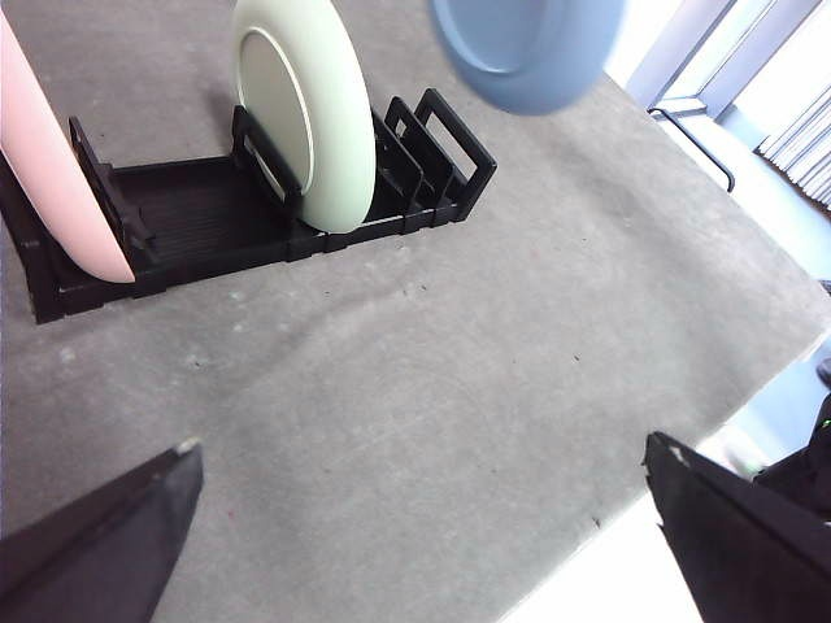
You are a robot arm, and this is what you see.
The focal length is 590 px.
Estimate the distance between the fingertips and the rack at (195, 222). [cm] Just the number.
42.8
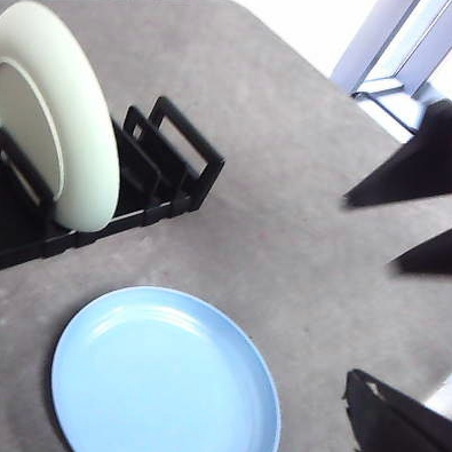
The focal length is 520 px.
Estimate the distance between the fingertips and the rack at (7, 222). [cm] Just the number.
41.7
